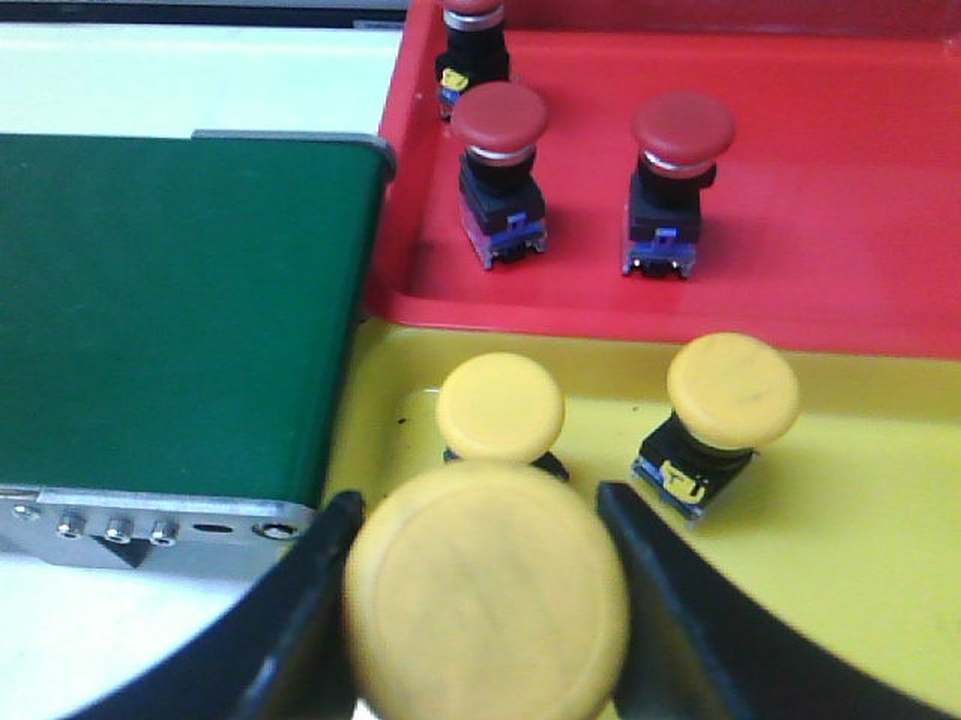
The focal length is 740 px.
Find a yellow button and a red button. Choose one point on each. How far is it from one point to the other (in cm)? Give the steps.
Yellow button: at (485, 591), depth ≈ 8.6 cm
Red button: at (499, 116), depth ≈ 28.6 cm
Offset in the image plane ≈ 11.6 cm
Depth offset = 28.6 - 8.6 = 20.0 cm
Straight-line distance = sqrt(offset in the image plane^2 + depth offset^2) = sqrt(11.6^2 + 20.0^2) = 23.1 cm
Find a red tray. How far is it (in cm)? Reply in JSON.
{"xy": [829, 251], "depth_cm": 33.9}
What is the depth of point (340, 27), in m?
0.457
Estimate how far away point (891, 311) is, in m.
0.320
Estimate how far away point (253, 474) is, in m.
0.216
